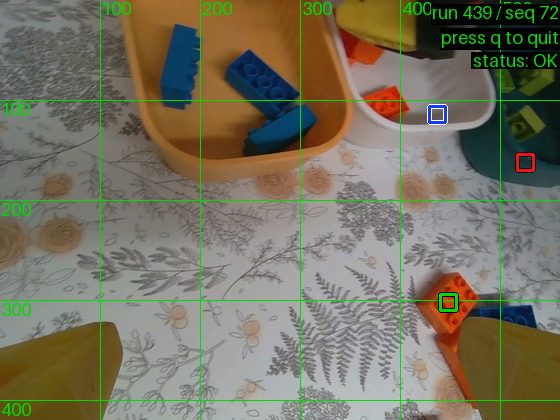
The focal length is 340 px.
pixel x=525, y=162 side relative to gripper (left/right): right
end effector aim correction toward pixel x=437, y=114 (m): 0.17 right, then 0.00 up
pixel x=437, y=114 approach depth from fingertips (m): 0.32
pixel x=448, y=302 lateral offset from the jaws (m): 0.15 right
